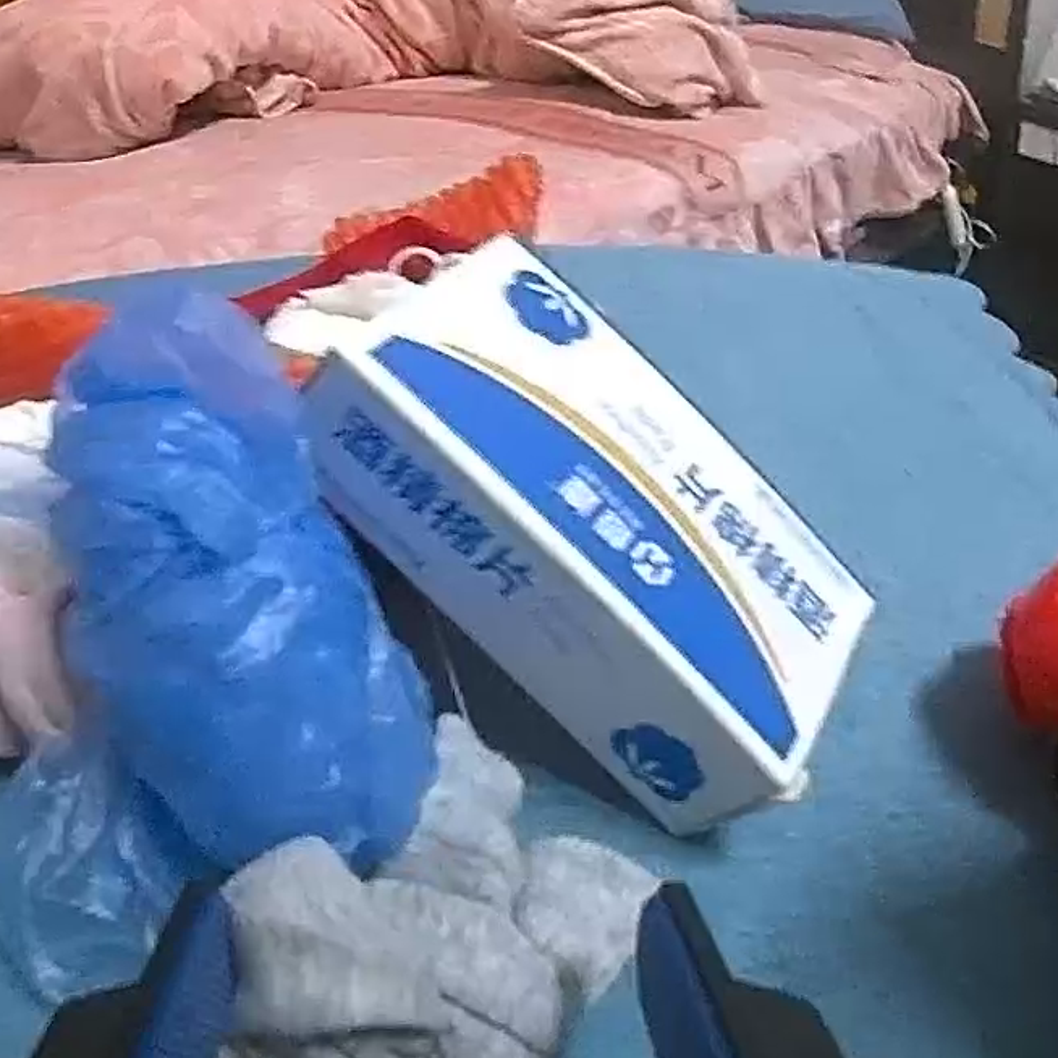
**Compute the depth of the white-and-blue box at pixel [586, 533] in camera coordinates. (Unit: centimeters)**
about 15.6cm

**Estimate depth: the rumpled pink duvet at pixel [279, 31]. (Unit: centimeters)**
about 89.9cm

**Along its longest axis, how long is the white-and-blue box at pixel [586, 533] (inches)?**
about 4.1in

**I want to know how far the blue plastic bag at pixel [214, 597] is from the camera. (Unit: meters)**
about 0.136m

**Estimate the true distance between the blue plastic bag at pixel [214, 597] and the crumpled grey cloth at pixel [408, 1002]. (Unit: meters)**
about 0.061m

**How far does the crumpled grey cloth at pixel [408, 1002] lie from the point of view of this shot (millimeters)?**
about 122mm

